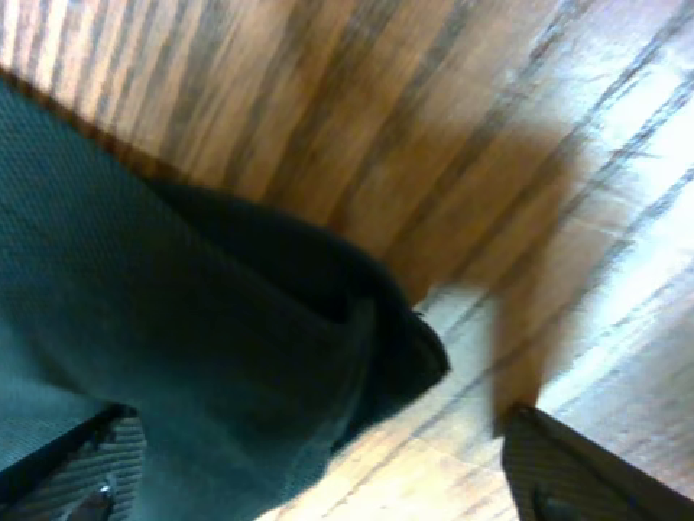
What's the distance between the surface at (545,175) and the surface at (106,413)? 84 millimeters
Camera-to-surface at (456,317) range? 85 millimeters
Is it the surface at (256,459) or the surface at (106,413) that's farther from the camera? The surface at (256,459)
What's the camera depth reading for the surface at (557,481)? 76 millimeters
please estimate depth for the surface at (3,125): 65 millimeters
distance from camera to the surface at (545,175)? 69 millimeters
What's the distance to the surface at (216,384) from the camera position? 85 millimeters
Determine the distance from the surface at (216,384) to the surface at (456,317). 45 millimeters
